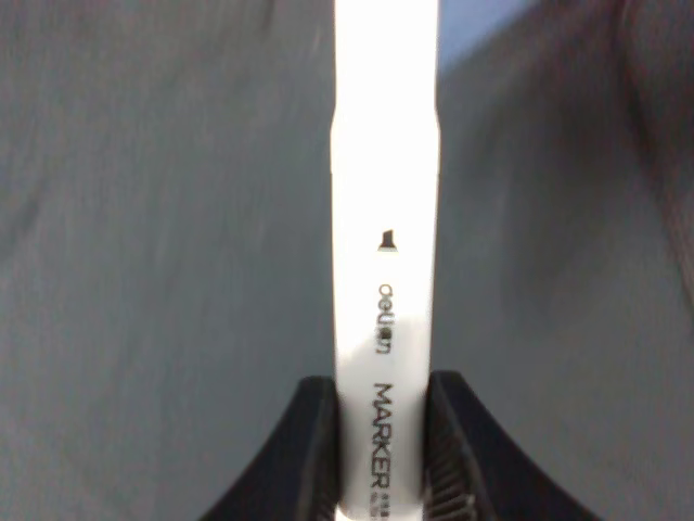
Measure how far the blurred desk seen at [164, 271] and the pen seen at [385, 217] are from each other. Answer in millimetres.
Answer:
202
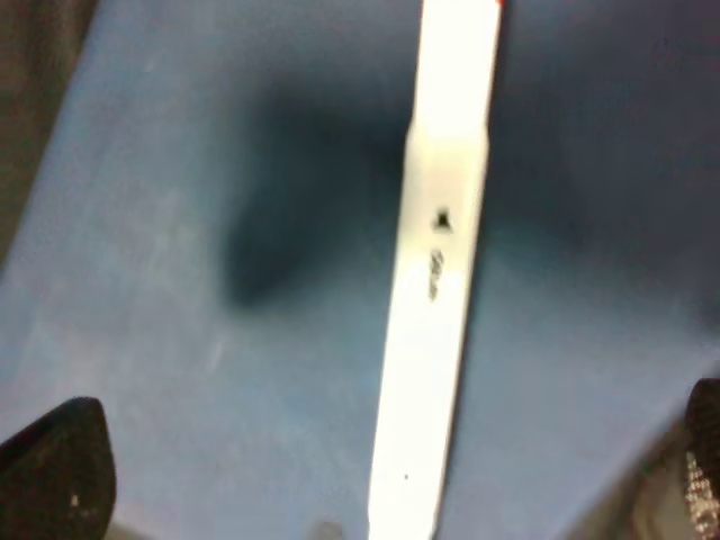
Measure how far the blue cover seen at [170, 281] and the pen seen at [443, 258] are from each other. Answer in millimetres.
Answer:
69
